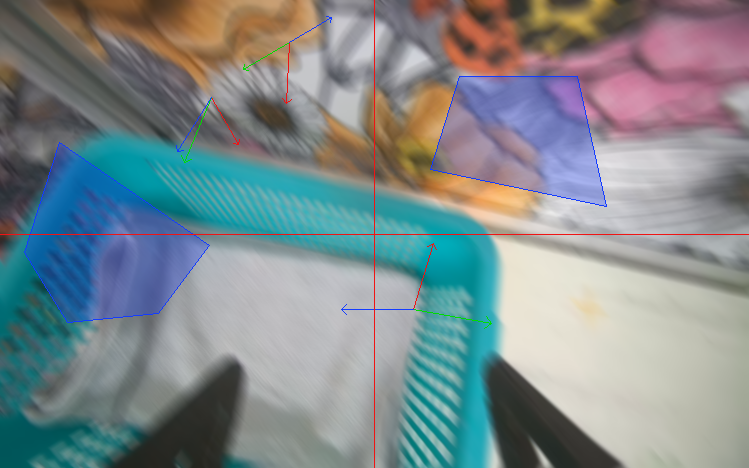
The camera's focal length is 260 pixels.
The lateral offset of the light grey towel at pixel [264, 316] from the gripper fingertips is 3.8 inches to the left.
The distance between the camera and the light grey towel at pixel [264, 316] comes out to 10.3 inches.
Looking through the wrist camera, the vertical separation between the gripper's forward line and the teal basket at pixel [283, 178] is 1.0 inches up.
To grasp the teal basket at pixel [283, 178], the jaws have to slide left.
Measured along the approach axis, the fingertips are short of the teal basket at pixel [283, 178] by 5.5 inches.
